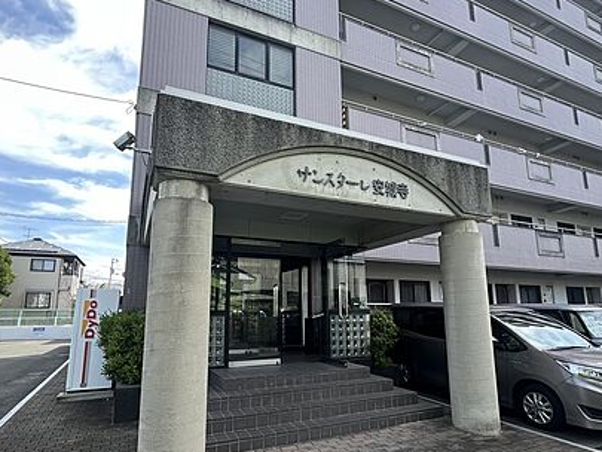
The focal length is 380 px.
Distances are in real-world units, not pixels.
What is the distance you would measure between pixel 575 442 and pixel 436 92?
11328 millimetres

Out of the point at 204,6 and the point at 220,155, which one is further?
the point at 204,6

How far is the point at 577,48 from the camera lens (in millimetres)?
20288

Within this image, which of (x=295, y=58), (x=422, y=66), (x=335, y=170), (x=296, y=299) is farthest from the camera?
(x=422, y=66)

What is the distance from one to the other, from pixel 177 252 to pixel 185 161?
0.97m

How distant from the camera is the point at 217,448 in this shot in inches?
178

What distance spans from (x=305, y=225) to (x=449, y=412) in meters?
4.34

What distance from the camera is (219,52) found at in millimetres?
9812

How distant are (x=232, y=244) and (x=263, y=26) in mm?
6360

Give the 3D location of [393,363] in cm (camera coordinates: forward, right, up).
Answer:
(826, 202, -305)

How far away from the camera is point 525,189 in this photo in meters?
14.7

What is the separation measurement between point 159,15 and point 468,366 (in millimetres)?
9802

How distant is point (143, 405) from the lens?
3.60 meters

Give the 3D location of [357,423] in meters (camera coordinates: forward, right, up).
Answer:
(5.40, 0.82, -2.88)

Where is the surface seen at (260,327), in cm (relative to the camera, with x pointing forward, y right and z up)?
(767, -83, -210)

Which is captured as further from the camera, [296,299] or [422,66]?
[422,66]

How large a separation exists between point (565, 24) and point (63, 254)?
39.7m

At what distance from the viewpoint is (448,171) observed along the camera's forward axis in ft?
19.8

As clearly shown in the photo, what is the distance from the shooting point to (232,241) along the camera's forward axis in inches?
304

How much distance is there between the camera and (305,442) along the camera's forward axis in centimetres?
498

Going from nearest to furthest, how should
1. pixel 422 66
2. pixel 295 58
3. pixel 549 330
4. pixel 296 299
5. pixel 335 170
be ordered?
1. pixel 335 170
2. pixel 549 330
3. pixel 296 299
4. pixel 295 58
5. pixel 422 66

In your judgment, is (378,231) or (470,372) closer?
(470,372)

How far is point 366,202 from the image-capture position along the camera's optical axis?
17.3ft
